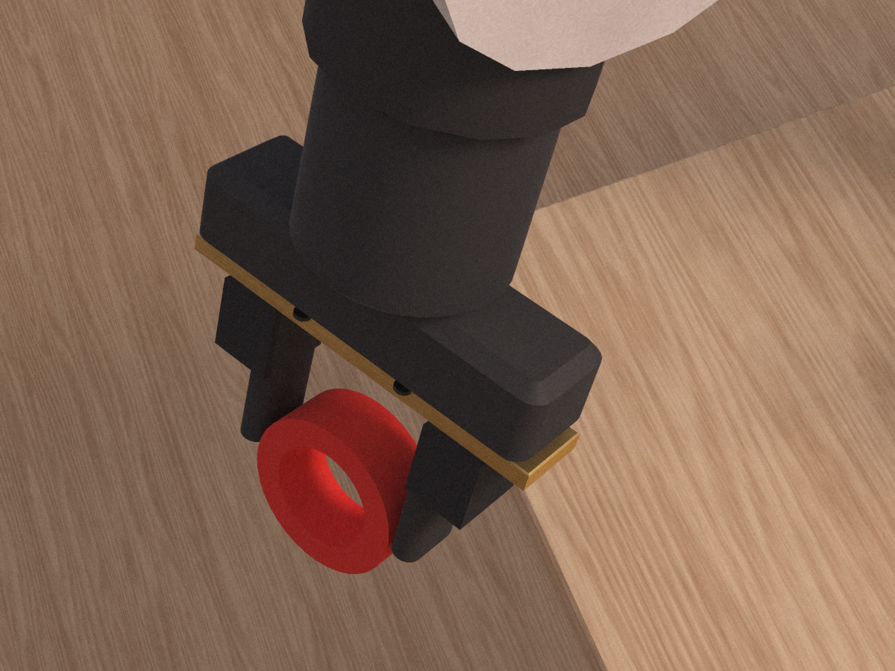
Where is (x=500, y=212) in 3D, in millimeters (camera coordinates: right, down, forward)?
(12, -27, 316)

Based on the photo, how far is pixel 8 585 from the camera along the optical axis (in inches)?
59.70

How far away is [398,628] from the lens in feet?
4.885

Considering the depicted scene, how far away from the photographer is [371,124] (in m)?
0.301

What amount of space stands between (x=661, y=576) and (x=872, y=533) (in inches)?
4.12

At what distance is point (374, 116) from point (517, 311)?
0.220 feet

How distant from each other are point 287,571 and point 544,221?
836 mm

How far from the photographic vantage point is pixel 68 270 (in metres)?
1.699

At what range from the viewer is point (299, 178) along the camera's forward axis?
0.333 metres

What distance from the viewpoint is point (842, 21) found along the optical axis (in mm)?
1862

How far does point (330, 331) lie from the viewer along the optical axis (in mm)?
357

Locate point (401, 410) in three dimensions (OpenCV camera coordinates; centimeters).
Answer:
(-5.1, 8.3, 160.7)

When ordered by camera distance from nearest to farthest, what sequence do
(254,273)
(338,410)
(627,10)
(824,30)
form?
(627,10)
(254,273)
(338,410)
(824,30)

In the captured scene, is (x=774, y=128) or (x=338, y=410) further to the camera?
(x=774, y=128)

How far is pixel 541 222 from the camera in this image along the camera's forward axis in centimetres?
77.5

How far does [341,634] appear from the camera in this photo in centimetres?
148.7

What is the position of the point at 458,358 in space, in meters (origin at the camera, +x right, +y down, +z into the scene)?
(0.002, 0.005, 0.333)

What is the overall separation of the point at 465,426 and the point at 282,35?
159.2 centimetres

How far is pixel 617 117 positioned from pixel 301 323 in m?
1.471

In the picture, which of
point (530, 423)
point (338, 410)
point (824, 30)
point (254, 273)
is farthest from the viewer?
point (824, 30)

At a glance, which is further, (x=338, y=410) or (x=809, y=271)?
(x=809, y=271)

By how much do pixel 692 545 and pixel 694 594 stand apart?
0.024m

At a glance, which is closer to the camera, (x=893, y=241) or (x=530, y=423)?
(x=530, y=423)
